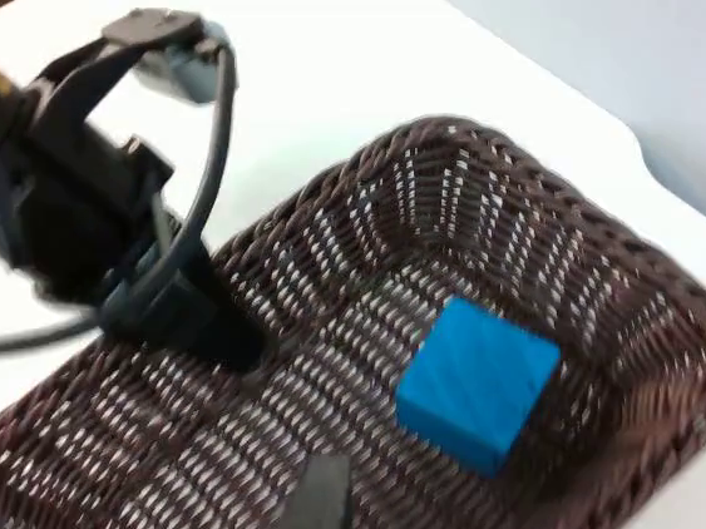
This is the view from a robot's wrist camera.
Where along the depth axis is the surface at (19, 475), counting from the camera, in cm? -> 38.1 cm.
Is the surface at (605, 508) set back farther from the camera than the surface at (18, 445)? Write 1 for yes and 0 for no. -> 0
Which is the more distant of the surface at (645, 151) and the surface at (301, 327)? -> The surface at (645, 151) is further.
